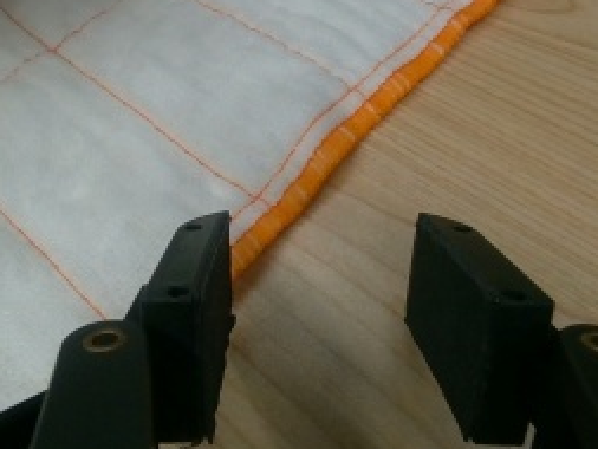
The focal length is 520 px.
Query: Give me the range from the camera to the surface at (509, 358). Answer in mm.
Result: 69
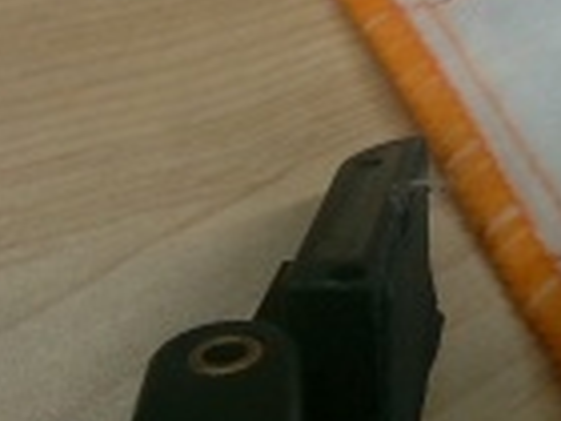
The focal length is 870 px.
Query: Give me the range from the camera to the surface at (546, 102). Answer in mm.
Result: 124
